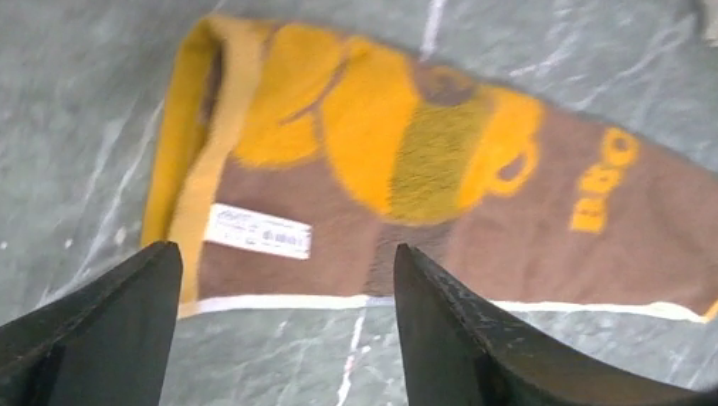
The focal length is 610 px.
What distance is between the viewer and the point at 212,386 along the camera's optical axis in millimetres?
288

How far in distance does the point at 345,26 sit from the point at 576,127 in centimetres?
16.7

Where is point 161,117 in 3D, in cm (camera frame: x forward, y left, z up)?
(24.1, 8.0, 3.5)

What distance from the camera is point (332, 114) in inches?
10.75

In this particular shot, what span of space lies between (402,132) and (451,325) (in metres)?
0.211

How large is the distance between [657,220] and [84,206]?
0.397 meters

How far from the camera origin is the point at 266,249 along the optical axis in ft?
0.883

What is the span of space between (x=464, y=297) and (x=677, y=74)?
16.35 inches

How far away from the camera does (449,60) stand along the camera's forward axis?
322mm

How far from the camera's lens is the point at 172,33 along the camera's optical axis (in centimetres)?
23.5

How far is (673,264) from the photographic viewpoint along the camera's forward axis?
0.489 meters

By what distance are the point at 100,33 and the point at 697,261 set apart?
476 mm

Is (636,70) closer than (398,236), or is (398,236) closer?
(398,236)

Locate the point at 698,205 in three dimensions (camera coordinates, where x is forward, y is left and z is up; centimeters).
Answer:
(48.1, -25.5, -0.1)

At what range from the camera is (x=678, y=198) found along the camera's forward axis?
0.466 metres

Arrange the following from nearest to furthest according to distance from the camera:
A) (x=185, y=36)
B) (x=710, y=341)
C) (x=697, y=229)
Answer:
(x=185, y=36) → (x=697, y=229) → (x=710, y=341)

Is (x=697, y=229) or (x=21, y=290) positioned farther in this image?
(x=697, y=229)

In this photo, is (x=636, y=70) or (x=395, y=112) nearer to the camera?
(x=395, y=112)

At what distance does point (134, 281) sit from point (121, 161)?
5.56 inches

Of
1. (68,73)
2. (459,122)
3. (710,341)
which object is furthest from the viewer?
(710,341)

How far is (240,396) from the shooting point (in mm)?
299

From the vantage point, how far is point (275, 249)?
0.896 ft

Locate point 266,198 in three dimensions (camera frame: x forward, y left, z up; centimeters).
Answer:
(26.2, 4.1, 0.2)
